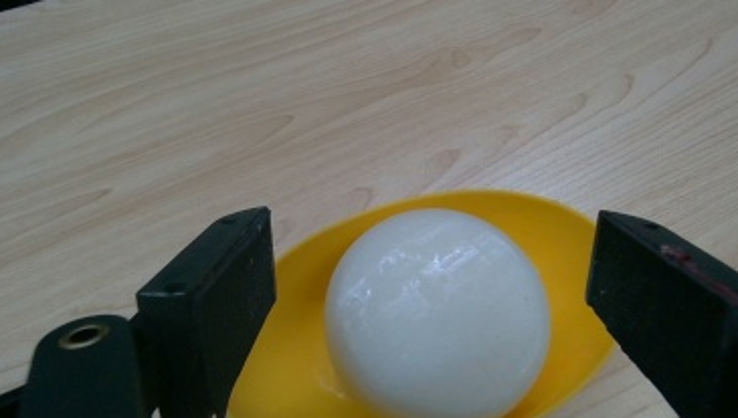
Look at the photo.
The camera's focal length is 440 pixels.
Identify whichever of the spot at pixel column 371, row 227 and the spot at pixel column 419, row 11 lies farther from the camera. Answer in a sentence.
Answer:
It's the spot at pixel column 419, row 11.
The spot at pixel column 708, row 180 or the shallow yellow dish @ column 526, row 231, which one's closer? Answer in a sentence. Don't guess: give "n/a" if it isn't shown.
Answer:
The nearer one is the shallow yellow dish @ column 526, row 231.
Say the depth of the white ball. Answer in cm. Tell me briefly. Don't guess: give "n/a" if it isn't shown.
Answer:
11.6 centimeters, roughly.
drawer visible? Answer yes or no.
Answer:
no
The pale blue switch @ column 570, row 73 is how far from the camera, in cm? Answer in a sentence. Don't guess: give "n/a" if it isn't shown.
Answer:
n/a
